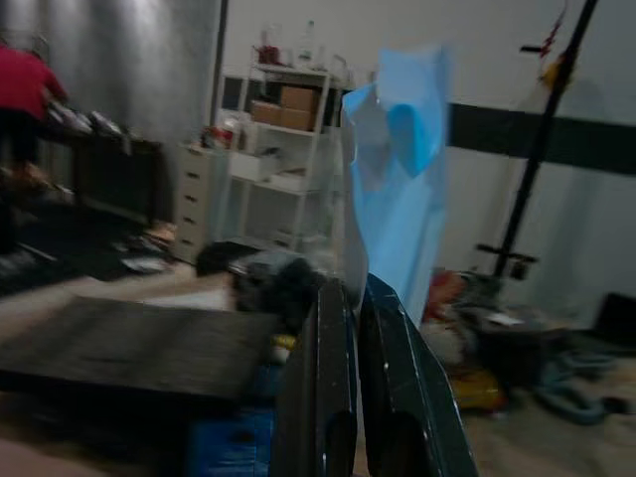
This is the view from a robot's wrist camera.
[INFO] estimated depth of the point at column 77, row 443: 11.5 in.
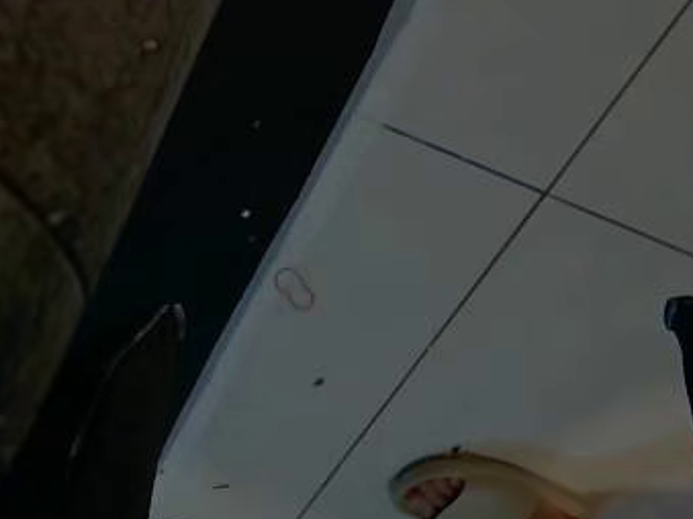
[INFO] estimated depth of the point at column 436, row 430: 39.8 in.
